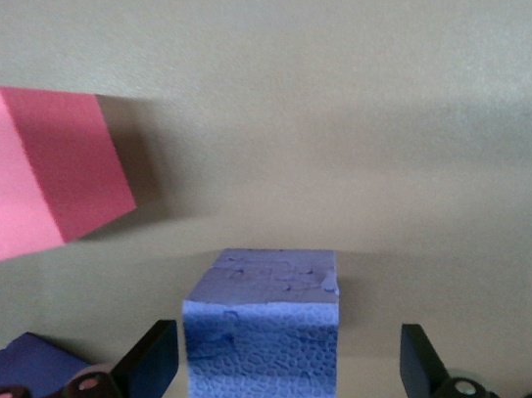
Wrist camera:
left or right of the gripper, the red block at column 63, row 186?
left
Looking at the image, how far left or right of the fingertips is the bluish-purple cube at column 262, row 313? Use m. A rough figure will do.
left by 0.01
In its own camera frame, must the tool tip rise or drop to point straight at the bluish-purple cube at column 262, row 313?
up
